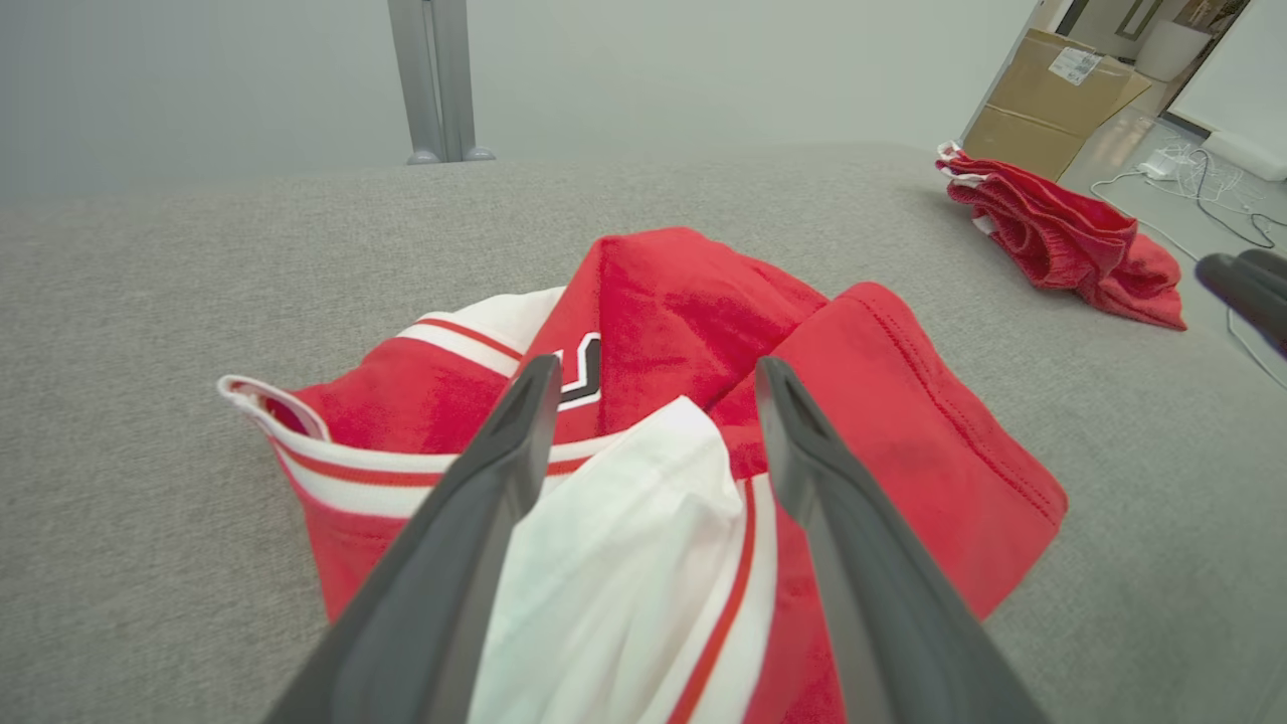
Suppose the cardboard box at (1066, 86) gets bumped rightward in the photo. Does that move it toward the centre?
No.
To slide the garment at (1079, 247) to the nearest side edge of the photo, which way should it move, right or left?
Right.
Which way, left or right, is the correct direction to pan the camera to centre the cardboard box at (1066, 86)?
Right.
